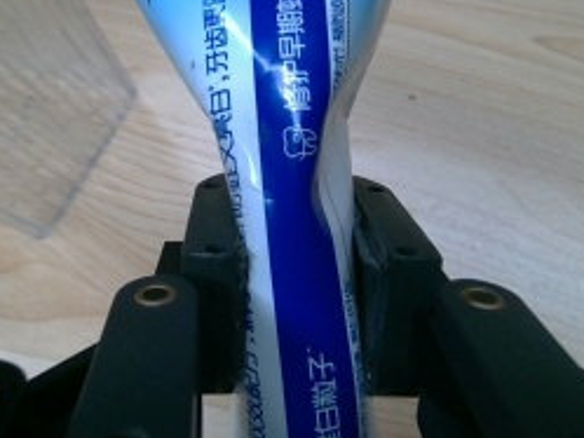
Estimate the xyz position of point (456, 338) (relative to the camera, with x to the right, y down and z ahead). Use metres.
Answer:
(0.021, 0.016, 0.069)

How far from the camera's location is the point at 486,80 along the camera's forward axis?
198 mm

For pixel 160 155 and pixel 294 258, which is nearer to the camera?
pixel 294 258

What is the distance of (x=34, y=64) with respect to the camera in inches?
6.67

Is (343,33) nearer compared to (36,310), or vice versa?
(343,33)

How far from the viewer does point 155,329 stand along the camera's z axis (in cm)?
6.4

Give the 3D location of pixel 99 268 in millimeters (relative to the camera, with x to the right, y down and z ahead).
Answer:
(-76, 19, 195)

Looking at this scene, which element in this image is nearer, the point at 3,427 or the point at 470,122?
the point at 3,427

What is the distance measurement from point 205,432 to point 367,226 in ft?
0.38

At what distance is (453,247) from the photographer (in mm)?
179

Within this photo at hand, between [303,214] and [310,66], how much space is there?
2.2cm

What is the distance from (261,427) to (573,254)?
13.4 cm

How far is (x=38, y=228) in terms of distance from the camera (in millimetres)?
203

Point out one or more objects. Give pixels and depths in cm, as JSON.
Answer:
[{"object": "tube", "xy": [294, 141], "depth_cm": 7.8}]

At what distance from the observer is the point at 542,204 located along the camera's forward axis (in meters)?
0.18

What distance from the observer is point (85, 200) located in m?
0.21

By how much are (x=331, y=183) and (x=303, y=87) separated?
0.052ft

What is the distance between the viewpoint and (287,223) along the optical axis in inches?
3.11
